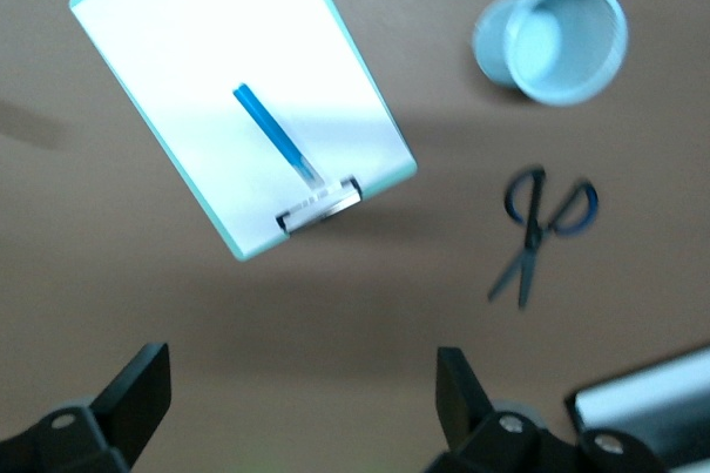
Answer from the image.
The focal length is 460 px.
Input: Suppose the scissors @ column 536, row 229 gets carried past the blue marker @ column 275, row 134 to its far side. Would it go left or right across the image?
Output: Left
Input: If the scissors @ column 536, row 229 should be pushed away from the blue marker @ column 275, row 134, do the fingers go on its left or right side in the camera image?
Output: Left
